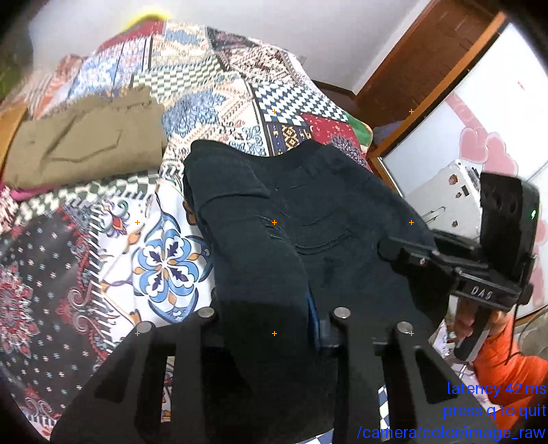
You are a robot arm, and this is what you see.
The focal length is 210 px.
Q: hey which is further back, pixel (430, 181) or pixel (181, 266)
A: Pixel (430, 181)
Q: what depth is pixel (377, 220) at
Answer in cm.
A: Around 17.9 cm
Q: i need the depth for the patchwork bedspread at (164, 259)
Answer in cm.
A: Around 17.1 cm
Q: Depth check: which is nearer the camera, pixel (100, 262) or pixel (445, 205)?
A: Pixel (100, 262)
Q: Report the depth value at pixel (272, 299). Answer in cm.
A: Around 8.3 cm
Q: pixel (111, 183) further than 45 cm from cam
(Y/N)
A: N
